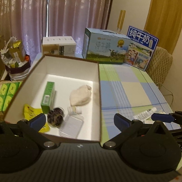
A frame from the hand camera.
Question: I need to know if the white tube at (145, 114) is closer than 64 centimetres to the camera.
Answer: yes

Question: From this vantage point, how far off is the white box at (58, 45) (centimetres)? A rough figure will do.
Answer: 46

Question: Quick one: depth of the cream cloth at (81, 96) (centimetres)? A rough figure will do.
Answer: 36

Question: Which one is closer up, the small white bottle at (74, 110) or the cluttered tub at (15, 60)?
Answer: small white bottle

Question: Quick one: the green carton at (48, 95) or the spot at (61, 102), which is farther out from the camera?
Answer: spot at (61, 102)

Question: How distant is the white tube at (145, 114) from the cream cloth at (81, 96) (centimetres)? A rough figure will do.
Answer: 29

